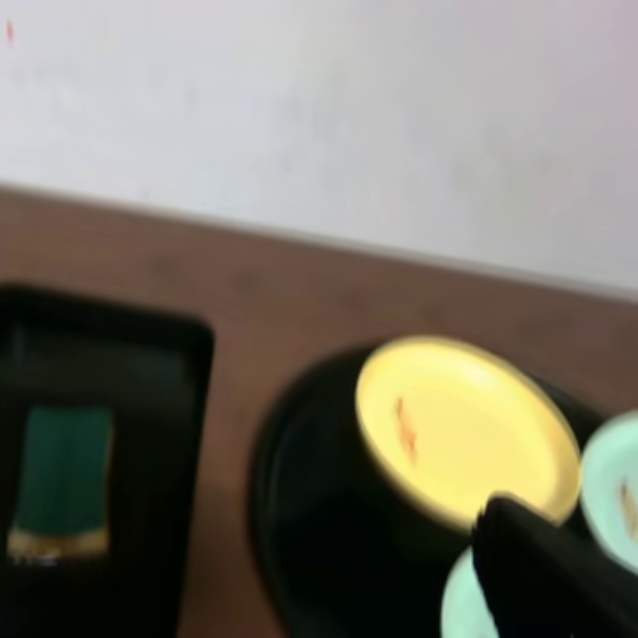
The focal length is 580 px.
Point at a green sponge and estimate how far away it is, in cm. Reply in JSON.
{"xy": [59, 530], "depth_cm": 33.3}
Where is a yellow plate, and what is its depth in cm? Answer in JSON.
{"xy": [468, 433], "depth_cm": 47.7}
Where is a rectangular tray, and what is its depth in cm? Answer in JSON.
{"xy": [46, 348], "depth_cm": 46.7}
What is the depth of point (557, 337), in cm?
61.6
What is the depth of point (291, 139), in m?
0.60
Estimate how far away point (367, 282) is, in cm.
62.7
